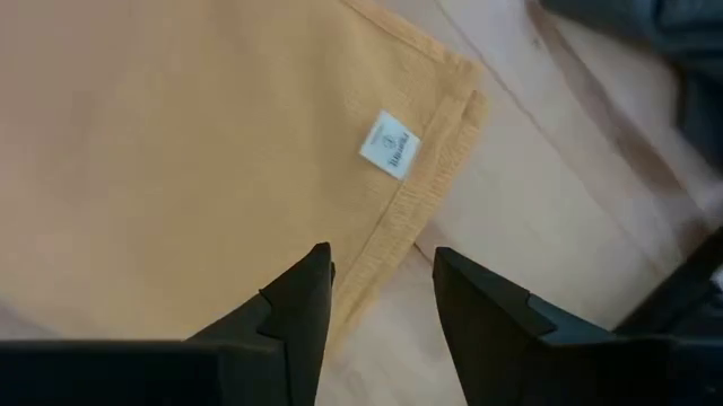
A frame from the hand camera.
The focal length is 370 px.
> need width of the small white label at (389, 143)
Roughly is fine.
Around 3 centimeters.
> At what distance from the camera does the small white label at (389, 143) appear? Roughly is fine.
Around 21 centimeters.
